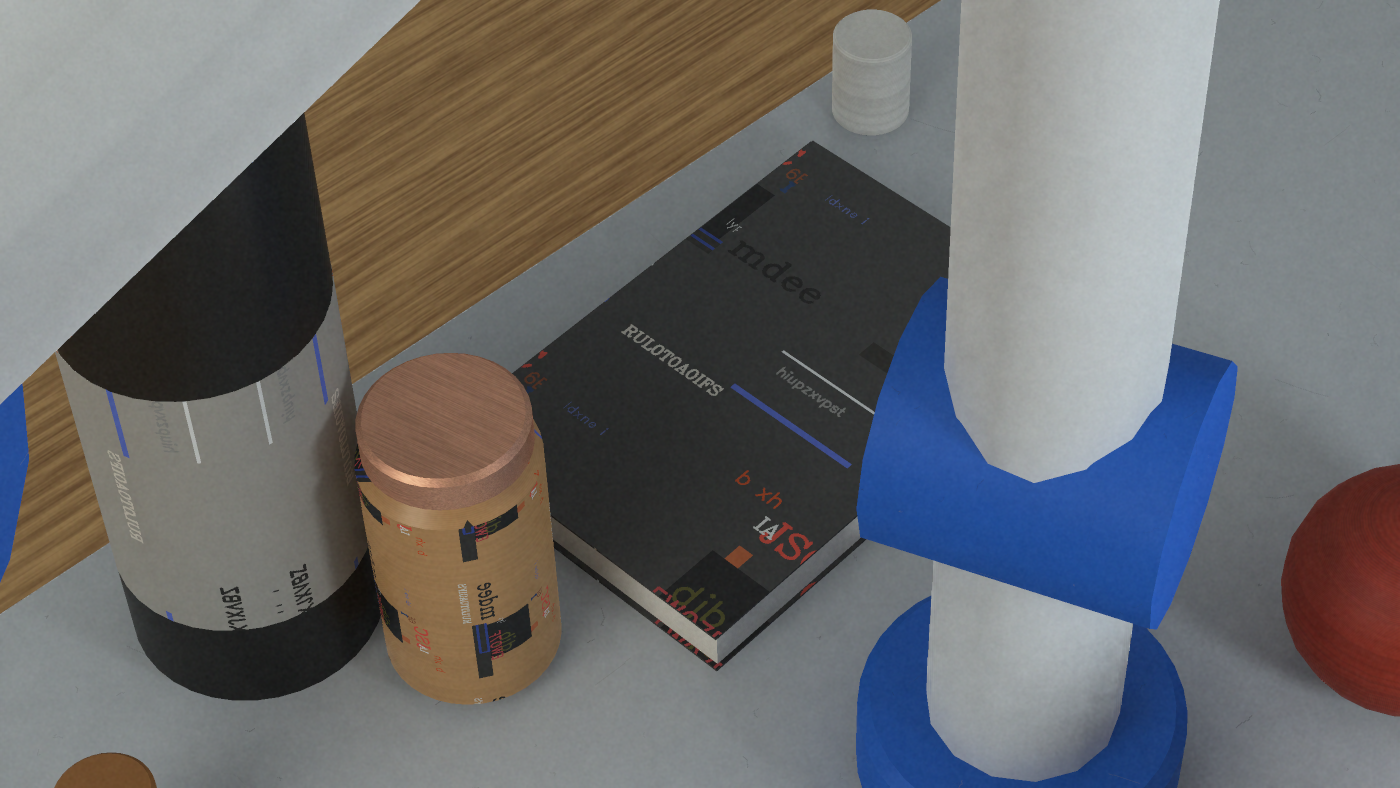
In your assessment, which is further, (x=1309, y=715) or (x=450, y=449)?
(x=1309, y=715)

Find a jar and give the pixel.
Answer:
[458, 527]

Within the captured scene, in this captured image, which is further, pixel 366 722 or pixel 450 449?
pixel 366 722

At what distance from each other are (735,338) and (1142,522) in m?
0.29

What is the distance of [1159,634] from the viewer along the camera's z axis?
996 mm

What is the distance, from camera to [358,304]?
2.15m

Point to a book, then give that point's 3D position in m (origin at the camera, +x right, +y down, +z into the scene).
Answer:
[734,401], at (0.012, 0.003, 1.044)

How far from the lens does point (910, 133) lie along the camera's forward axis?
3.800 ft

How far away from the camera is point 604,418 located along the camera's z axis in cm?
104.0

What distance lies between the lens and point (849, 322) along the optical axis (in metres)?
1.07

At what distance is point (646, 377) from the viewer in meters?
1.05

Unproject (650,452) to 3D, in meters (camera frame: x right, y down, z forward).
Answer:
(-0.017, 0.021, 1.029)

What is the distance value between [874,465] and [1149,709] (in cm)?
16.9

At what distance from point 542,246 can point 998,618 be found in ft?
4.44

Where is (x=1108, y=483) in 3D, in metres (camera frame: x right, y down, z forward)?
(0.112, 0.024, 0.798)

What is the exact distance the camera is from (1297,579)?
0.95m

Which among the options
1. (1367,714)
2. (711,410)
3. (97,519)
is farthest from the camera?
(97,519)

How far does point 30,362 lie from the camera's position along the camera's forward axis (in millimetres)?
471

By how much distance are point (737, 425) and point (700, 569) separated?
0.214ft
